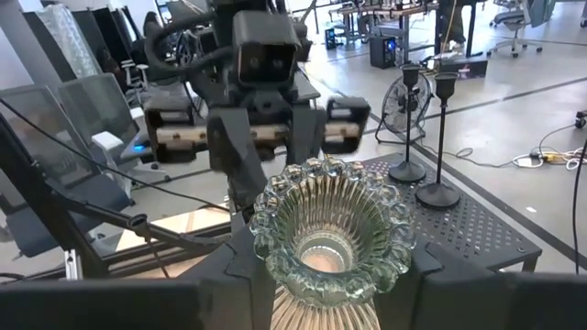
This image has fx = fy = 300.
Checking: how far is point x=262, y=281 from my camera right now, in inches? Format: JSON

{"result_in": 2.7}

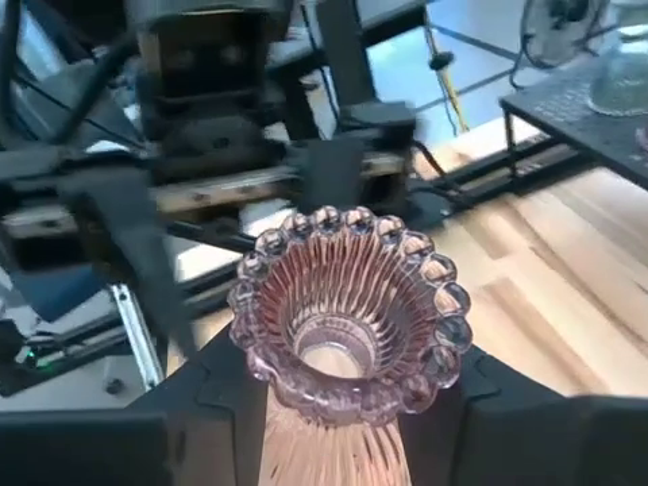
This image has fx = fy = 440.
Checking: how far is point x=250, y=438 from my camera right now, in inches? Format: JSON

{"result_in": 2.8}

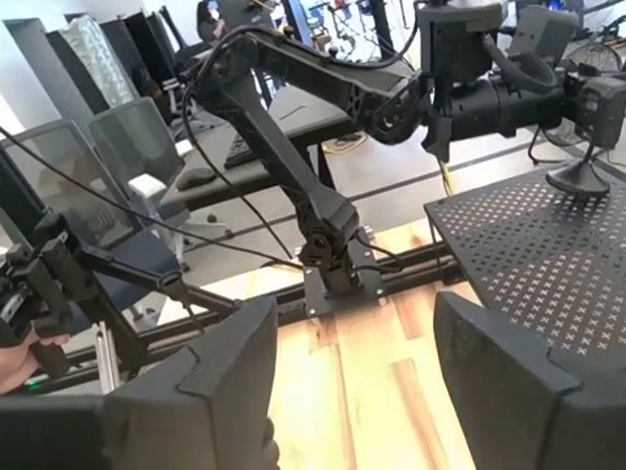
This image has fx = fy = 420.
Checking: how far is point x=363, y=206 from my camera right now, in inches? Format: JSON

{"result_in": 109.3}

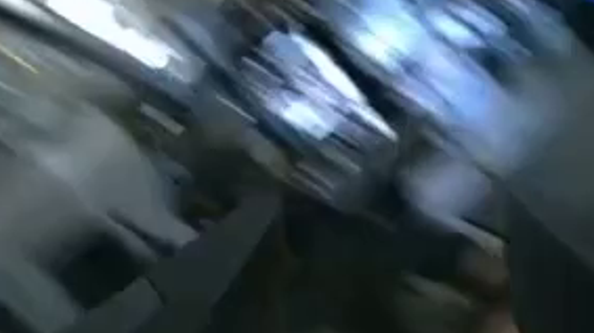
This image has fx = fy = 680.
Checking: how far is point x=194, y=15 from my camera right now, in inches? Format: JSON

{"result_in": 99.8}

